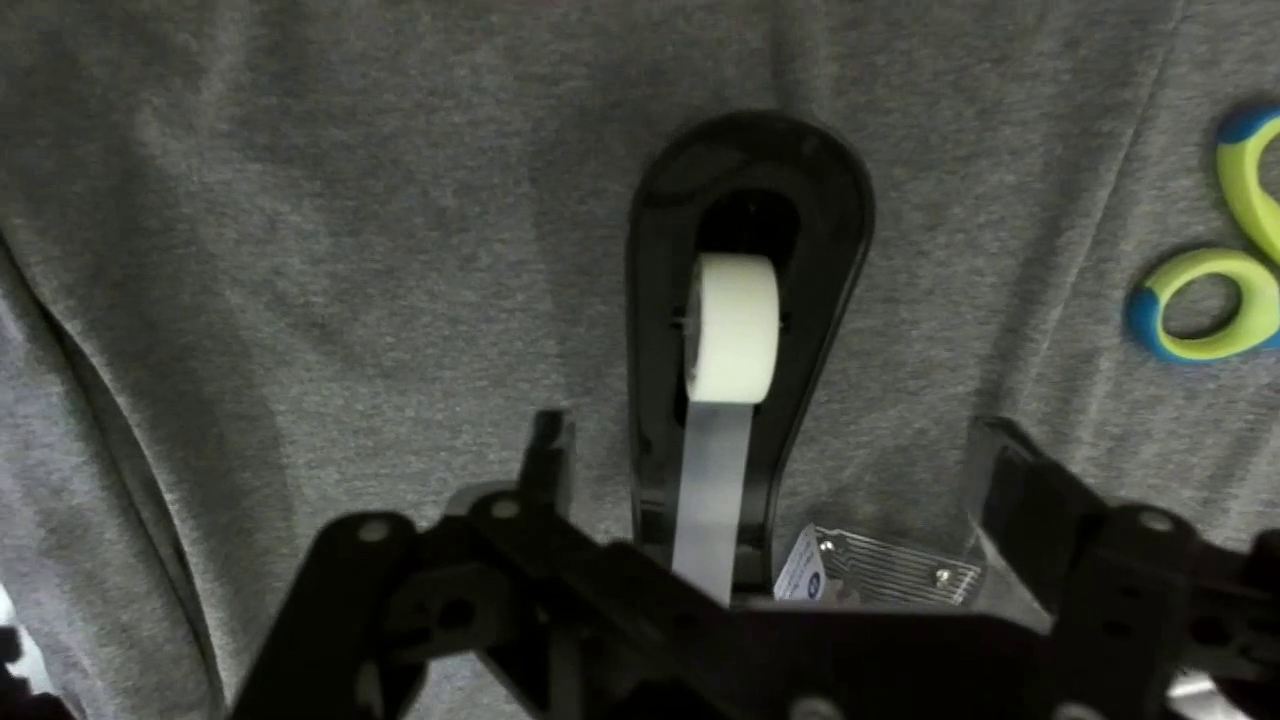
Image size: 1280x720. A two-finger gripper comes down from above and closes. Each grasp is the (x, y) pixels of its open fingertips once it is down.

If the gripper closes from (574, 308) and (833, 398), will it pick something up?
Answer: Yes

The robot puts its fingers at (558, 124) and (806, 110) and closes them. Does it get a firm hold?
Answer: No

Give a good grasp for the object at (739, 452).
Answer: [[587, 344], [842, 354]]

